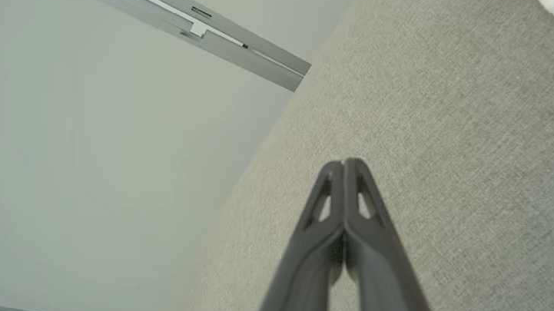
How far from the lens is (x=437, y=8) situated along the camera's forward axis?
242 mm

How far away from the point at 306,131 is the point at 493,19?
0.203m

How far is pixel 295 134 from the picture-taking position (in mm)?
386

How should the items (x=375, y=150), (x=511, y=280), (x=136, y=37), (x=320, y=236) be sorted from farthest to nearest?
(x=136, y=37) > (x=375, y=150) > (x=511, y=280) > (x=320, y=236)

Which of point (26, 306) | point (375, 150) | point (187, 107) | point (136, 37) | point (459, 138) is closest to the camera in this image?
point (459, 138)

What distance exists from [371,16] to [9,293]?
1173 mm

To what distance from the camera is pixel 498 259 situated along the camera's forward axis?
151 mm

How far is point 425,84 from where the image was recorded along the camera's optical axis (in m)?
0.226

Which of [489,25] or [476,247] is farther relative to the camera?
[489,25]

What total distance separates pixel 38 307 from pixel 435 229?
123.9 centimetres

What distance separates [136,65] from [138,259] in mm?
558

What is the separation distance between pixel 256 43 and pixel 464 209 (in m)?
0.653

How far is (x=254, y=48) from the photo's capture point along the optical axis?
2.512ft

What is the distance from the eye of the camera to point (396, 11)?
291 millimetres

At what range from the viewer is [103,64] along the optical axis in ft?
2.443

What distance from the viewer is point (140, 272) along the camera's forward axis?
3.611 feet

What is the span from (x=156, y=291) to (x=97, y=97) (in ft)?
2.091

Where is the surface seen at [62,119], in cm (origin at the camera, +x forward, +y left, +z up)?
(80.0, 41.9, 7.2)

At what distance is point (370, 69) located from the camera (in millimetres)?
295

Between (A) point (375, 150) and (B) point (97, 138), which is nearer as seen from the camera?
(A) point (375, 150)

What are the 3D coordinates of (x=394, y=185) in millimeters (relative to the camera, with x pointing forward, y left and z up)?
(220, -70, -18)

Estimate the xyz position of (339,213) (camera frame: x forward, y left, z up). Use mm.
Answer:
(82, -14, -13)

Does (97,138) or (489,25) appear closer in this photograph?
(489,25)
